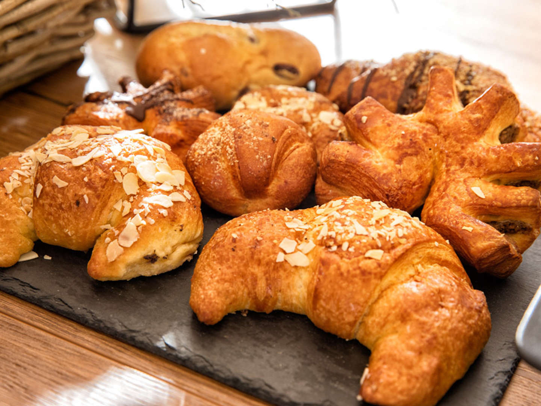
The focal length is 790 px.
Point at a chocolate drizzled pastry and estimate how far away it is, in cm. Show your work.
Position in the image: (150, 110)
Edges: (71, 106), (219, 115)
Span in pixels = sqrt((219 - 71)**2 + (115 - 106)**2) = 148 px
True span ~ 9.0 cm
Distance from the camera = focal length * true span / span in pixels = 790 * 9.0 / 148 = 48.0 cm
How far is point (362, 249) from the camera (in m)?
0.38
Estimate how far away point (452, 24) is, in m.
0.68
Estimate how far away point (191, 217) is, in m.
0.42
